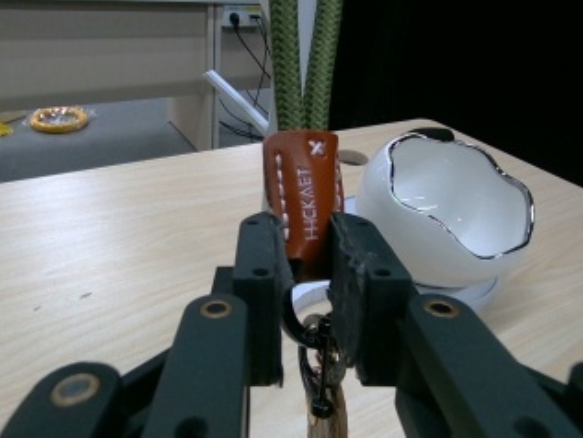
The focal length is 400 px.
Compared to 1 cm, is the orange leather tag at (302, 179) wider?
Yes.
Which of these two is further from the camera: the orange leather tag at (302, 179), the white bowl at (449, 210)?
white bowl
The length of the orange leather tag at (302, 179) is what, in cm? No need to be exact. Digits only.
4
What's the straight distance from the white bowl at (449, 210) over to the orange leather tag at (302, 179), in cm? No need to be exact. Digits only.
30
